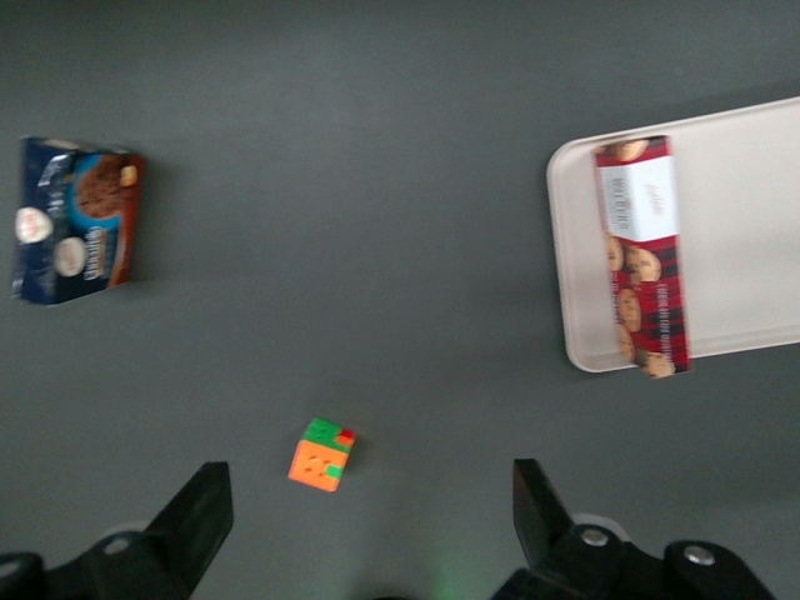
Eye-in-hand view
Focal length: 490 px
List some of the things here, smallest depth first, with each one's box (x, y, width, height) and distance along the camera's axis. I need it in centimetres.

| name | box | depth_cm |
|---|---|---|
| red cookie box | [595, 136, 96, 242] | 42.3 |
| blue snack box | [12, 138, 132, 167] | 49.1 |
| white plastic tray | [548, 98, 252, 274] | 50.8 |
| orange green puzzle cube | [289, 418, 66, 73] | 57.2 |

